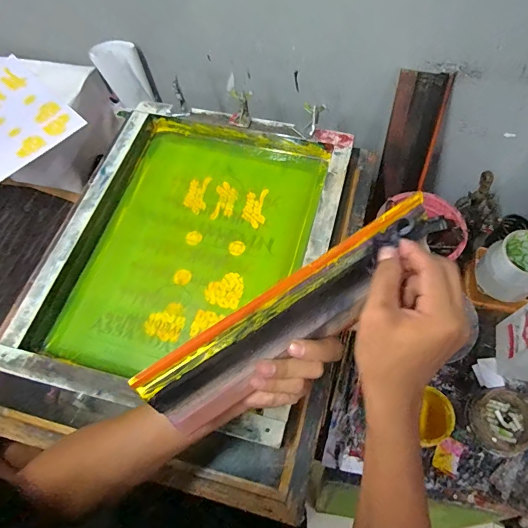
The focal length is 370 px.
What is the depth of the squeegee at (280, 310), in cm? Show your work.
Opposite edges: (150, 406), (422, 224)
Real span ~ 28.3 cm
Apparent span = sqrt((422 - 150)**2 + (406 - 224)**2) = 327 px
Distance from the camera = focal length * real span / apparent span = 370 * 28.3 / 327 = 32.0 cm
